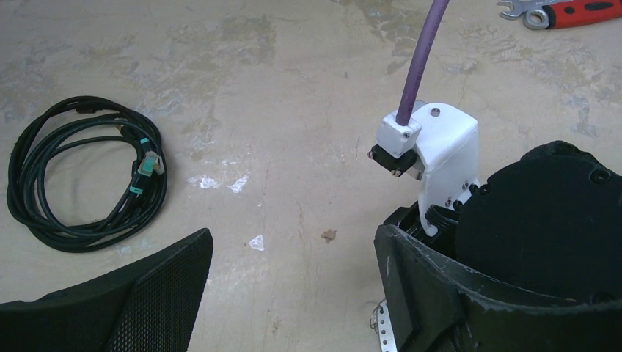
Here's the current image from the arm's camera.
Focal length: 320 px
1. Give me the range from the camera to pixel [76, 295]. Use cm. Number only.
7.0
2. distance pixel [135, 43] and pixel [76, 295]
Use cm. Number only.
44.5
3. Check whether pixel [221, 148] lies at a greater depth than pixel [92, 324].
yes
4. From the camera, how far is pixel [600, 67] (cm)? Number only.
41.1
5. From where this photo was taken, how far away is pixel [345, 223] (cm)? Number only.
35.1
